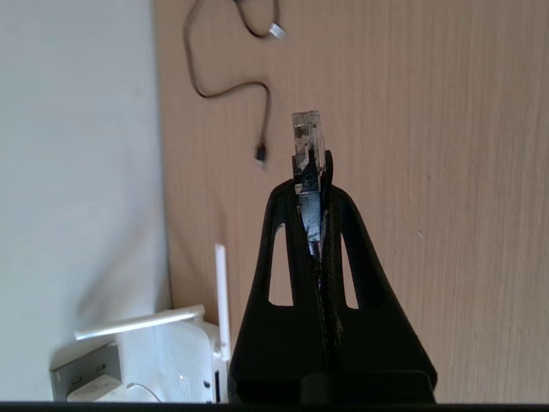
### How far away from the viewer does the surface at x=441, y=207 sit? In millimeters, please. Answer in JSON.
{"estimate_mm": 385}

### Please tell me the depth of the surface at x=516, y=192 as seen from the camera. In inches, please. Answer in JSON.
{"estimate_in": 13.6}

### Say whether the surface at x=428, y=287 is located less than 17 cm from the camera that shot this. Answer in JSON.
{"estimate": false}

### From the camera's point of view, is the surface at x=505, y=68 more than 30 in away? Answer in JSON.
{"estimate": false}

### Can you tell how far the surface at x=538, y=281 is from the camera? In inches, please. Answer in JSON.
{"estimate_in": 13.4}

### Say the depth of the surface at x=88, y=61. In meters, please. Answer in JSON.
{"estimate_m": 0.519}

